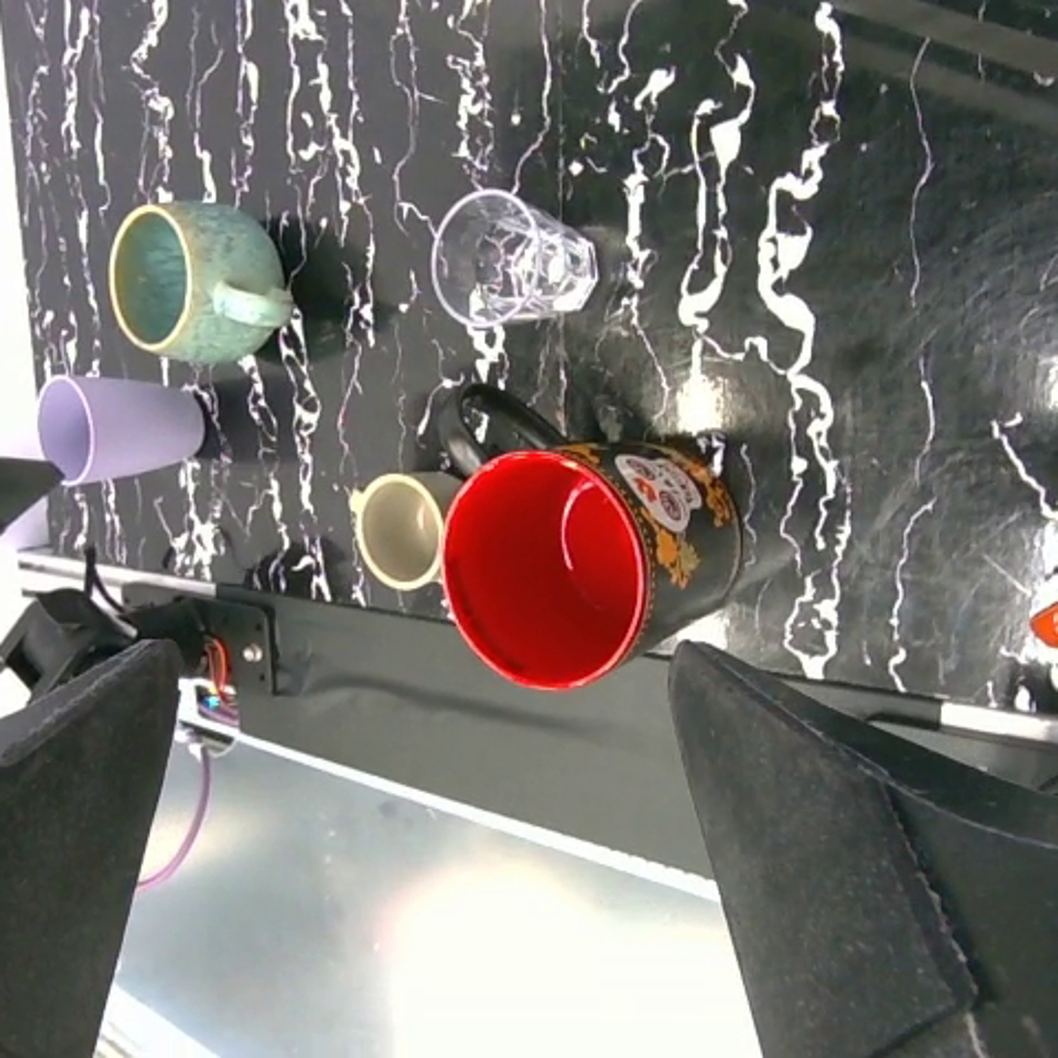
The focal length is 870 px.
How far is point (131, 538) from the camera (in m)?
0.77
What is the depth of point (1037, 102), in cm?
32.9
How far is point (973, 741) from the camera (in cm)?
36.3
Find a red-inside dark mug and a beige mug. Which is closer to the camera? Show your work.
Red-inside dark mug: pixel (583, 549), depth: about 44.2 cm
Beige mug: pixel (402, 508), depth: about 52.6 cm
Compare the depths: 44.2 < 52.6
Closer: red-inside dark mug
